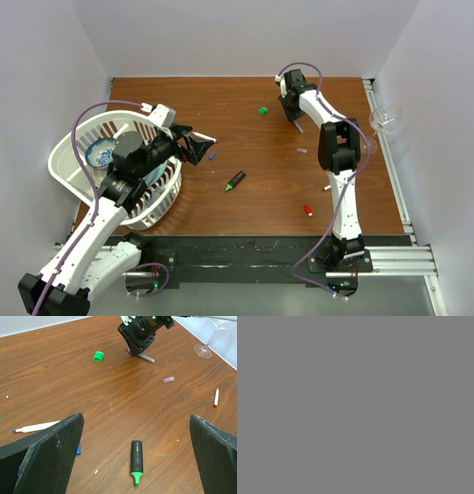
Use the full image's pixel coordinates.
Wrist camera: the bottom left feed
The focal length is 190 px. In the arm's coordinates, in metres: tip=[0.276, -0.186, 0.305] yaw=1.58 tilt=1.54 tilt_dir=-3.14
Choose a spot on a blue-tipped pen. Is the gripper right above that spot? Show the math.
Blue-tipped pen: pixel (36, 427)
Going straight down, the gripper lands at: (106, 491)
Error right in the picture ≈ -0.166 m
Error up in the picture ≈ 0.116 m
Picture right, in the arm's axes = (cos(yaw), sin(yaw)) = (cos(1.58), sin(1.58)) = (-0.009, 1.000)
Picture up, in the arm's axes = (-sin(yaw), cos(yaw)) = (-1.000, -0.009)
Move = error right * picture right + error up * picture up = -0.166 * (-0.009, 1.000) + 0.116 * (-1.000, -0.009) = (-0.115, -0.167) m
Goal = tip + move = (0.276, -0.186) + (-0.115, -0.167) = (0.161, -0.353) m
Length of the move = sqrt((-0.115)^2 + (-0.167)^2) = 0.203 m
Lined up (within 0.02 m)? 0.203 >= 0.02, so no
